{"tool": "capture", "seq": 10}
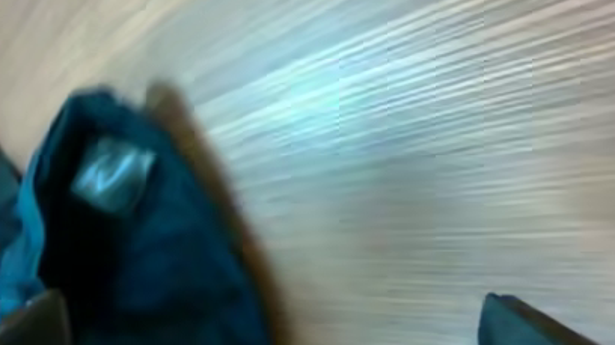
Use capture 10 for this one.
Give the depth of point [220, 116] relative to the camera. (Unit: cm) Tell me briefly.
The depth of point [220, 116] is 22.2 centimetres.
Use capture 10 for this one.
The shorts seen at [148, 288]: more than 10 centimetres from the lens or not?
Yes.
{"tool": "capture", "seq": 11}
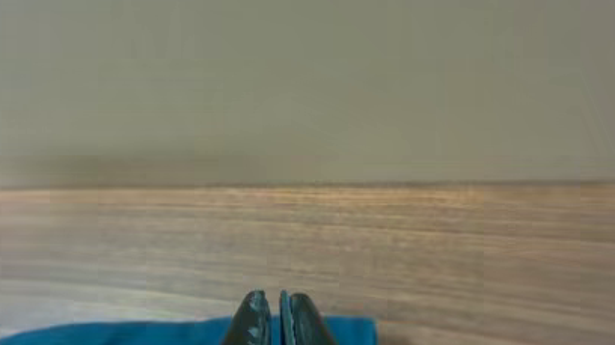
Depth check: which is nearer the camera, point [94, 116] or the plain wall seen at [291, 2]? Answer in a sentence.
Of point [94, 116] and the plain wall seen at [291, 2], the lower depth value goes to the plain wall seen at [291, 2].
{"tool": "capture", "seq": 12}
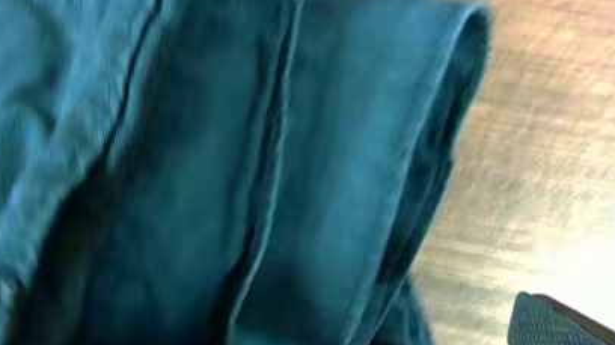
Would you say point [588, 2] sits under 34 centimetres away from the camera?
Yes.
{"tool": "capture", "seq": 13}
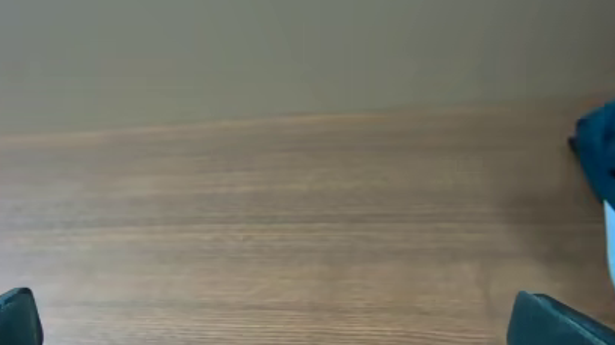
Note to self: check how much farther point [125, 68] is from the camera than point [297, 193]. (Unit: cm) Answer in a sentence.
The distance from the camera to point [125, 68] exceeds that to point [297, 193] by 14.7 centimetres.
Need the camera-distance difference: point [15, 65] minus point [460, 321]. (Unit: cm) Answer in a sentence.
Relative to the camera, point [15, 65] is deeper than point [460, 321] by 31.1 centimetres.
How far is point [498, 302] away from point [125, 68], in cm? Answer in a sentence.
The direct distance between point [498, 302] and point [125, 68] works out to 51.4 centimetres.
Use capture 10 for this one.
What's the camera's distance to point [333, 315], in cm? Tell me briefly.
The distance from the camera to point [333, 315] is 18.9 centimetres.
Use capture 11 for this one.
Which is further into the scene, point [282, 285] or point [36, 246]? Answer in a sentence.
Of point [282, 285] and point [36, 246], the more distant from the viewpoint is point [36, 246].
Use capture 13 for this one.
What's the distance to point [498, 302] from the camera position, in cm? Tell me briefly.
Point [498, 302] has a depth from the camera of 33.5 centimetres.
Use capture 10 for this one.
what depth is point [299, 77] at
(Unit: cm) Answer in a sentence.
From where the picture was taken, point [299, 77] is about 18.5 centimetres away.
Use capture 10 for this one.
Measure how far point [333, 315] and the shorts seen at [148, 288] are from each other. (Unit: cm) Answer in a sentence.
As the crow flies, point [333, 315] to the shorts seen at [148, 288] is 8.3 centimetres.
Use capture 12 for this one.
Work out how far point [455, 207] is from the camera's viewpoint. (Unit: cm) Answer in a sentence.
The distance from the camera to point [455, 207] comes out to 15.6 centimetres.
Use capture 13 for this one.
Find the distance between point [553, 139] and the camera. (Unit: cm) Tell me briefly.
The camera sees point [553, 139] at a depth of 50.6 centimetres.
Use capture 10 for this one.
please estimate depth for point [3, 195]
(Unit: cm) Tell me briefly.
The distance between the lens and point [3, 195] is 42.2 centimetres.
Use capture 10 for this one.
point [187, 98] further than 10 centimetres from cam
Yes.
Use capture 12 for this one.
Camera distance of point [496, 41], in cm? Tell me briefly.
The z-distance from the camera to point [496, 41] is 15.7 centimetres.
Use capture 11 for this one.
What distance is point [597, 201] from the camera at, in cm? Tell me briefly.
The depth of point [597, 201] is 31.0 centimetres.
